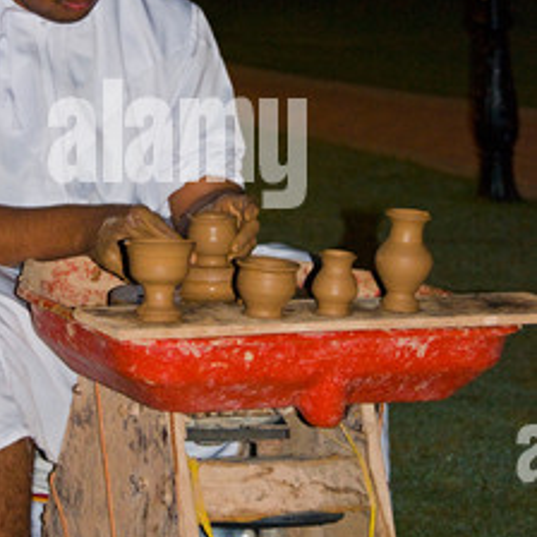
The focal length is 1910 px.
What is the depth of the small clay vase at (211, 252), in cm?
327.7
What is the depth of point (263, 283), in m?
2.926
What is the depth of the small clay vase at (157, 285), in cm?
293.9
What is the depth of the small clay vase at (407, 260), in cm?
308.4
